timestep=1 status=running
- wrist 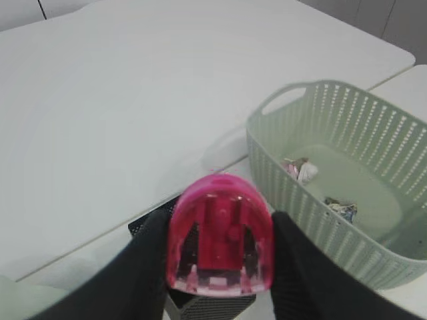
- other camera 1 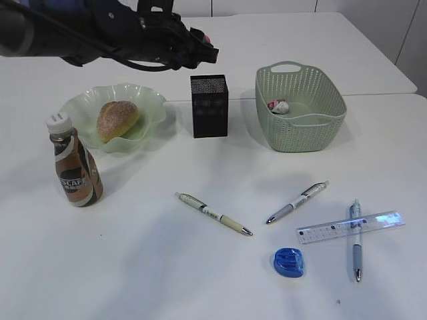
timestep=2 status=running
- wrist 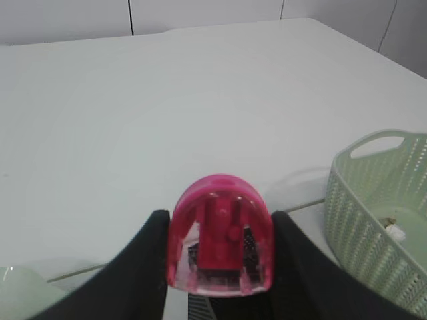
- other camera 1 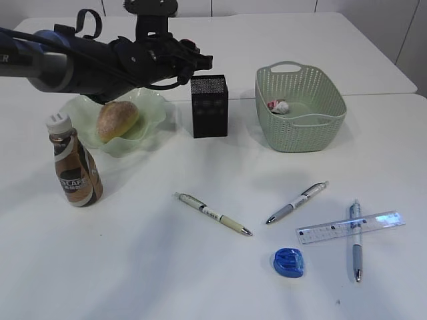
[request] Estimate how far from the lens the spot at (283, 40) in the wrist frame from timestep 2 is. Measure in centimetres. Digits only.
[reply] 78.1
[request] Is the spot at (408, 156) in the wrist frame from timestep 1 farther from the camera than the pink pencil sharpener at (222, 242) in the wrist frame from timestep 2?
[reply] yes
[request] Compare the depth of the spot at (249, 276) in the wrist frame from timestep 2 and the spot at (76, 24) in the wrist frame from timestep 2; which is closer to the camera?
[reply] spot at (249, 276) in the wrist frame from timestep 2
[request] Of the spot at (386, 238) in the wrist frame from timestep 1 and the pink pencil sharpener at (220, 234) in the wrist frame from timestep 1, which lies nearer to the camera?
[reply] pink pencil sharpener at (220, 234) in the wrist frame from timestep 1
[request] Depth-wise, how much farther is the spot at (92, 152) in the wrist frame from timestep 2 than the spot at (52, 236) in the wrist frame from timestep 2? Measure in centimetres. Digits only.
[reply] 10.1
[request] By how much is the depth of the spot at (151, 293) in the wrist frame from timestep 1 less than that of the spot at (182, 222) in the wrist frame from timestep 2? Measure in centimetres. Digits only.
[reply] 2.0
